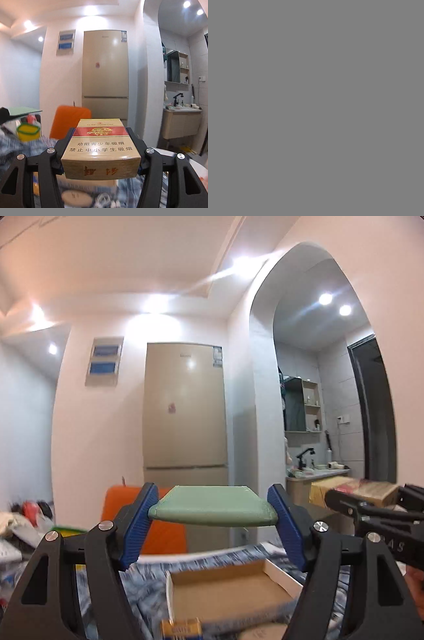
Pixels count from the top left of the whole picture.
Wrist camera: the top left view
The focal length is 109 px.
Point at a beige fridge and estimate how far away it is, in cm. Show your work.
Location: (106, 70)
Opposite edges: (81, 77), (128, 77)
Size in pixels = 128 − 81 = 47 px
Actual size ≈ 51.6 cm
Distance from the camera = focal length × actual size / size in pixels = 109 × 51.6 / 47 = 119.7 cm
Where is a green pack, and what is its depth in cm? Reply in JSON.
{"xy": [24, 110], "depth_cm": 13.6}
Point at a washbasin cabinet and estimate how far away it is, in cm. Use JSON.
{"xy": [181, 123], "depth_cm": 120.0}
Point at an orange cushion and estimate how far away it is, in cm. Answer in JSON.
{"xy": [70, 120], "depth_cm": 80.0}
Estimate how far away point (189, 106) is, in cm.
145.6
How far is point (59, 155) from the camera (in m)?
0.072
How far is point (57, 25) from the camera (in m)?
1.607
